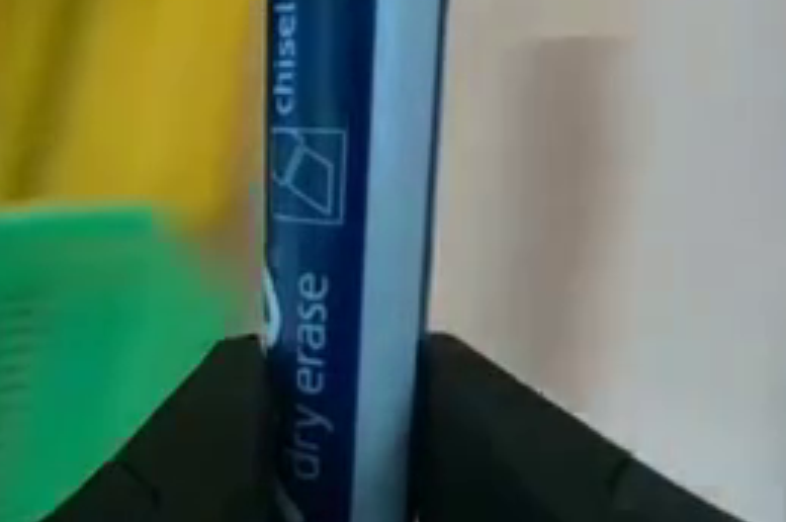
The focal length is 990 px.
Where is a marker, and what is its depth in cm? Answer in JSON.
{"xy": [341, 238], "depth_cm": 8.5}
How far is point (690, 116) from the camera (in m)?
0.27
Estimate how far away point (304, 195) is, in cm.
8.5
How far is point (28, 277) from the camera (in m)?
0.35
